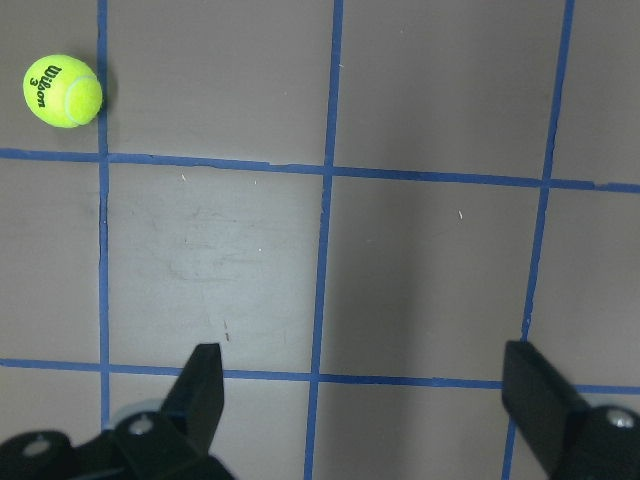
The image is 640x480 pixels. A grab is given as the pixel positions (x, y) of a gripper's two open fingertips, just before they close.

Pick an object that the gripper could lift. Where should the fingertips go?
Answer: [[56, 137], [77, 47]]

